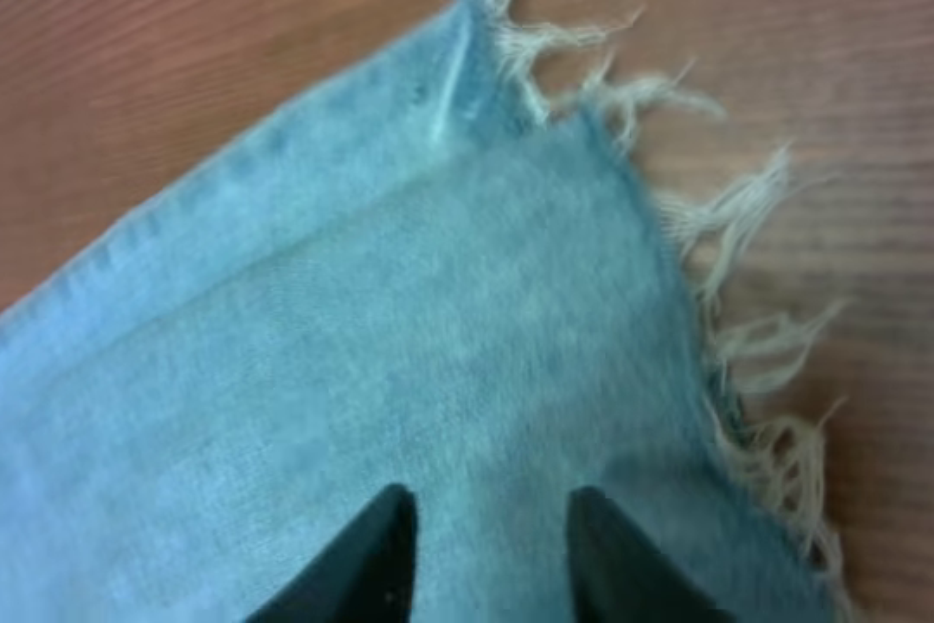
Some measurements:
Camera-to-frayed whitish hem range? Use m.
Seen from the camera, the frayed whitish hem lies at a depth of 0.113 m.

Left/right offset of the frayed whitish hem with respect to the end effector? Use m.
I need to move sideways to line up with the frayed whitish hem, and the move is 0.058 m to the right.

